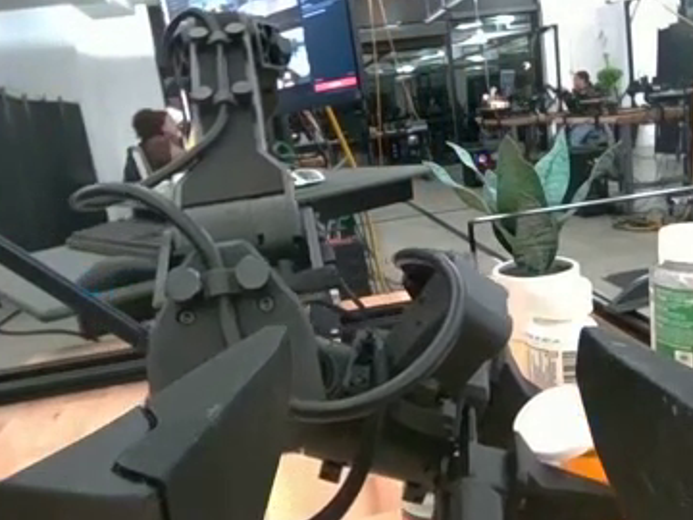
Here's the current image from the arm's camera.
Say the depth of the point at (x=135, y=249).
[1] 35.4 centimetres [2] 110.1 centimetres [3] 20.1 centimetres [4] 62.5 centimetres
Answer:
[2]
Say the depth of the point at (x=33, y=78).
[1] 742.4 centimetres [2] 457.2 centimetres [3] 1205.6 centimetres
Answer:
[2]
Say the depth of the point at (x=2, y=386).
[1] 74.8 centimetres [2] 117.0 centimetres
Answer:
[1]
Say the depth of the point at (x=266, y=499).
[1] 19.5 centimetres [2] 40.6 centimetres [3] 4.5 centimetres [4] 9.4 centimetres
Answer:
[4]
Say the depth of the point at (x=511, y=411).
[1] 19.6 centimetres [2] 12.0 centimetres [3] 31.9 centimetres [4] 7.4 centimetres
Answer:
[3]
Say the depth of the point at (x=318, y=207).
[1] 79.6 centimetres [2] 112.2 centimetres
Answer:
[2]
